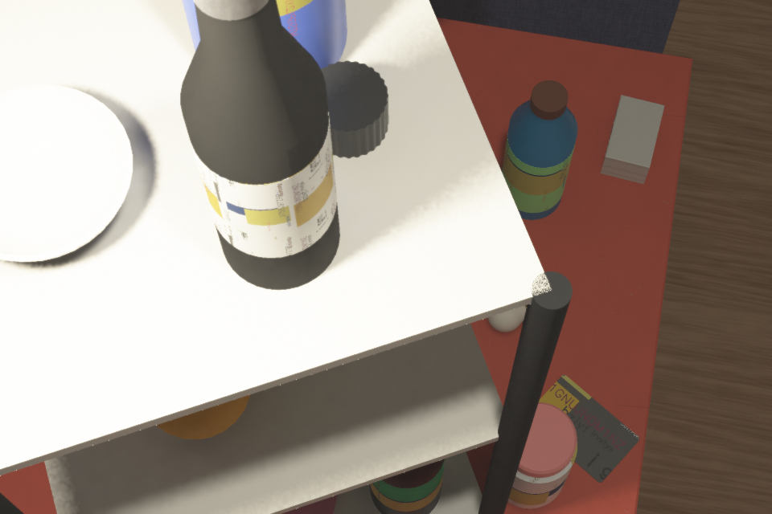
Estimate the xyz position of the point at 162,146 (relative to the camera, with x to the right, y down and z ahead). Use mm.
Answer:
(-116, -57, 696)

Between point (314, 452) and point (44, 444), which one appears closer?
point (44, 444)

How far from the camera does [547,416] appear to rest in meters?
1.041

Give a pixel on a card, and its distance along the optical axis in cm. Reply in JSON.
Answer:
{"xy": [592, 429], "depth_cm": 115.1}

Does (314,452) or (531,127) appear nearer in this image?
(314,452)

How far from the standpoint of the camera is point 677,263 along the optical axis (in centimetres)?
211.6

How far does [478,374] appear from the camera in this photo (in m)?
0.904

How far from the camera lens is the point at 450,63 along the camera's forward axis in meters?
0.715

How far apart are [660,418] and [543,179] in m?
0.952

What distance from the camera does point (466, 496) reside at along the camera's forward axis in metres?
1.119

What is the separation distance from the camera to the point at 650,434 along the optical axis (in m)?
2.004

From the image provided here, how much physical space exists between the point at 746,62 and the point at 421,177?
170.9cm

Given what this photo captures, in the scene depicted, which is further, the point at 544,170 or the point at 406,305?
the point at 544,170

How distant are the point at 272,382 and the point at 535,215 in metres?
0.617

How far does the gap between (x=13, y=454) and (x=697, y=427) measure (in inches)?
60.16

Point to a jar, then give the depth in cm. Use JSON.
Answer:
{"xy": [544, 458], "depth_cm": 102.8}

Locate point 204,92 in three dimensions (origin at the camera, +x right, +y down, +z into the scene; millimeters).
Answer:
(-70, -64, 521)

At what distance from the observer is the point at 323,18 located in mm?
658

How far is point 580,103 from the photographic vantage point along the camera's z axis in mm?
1282
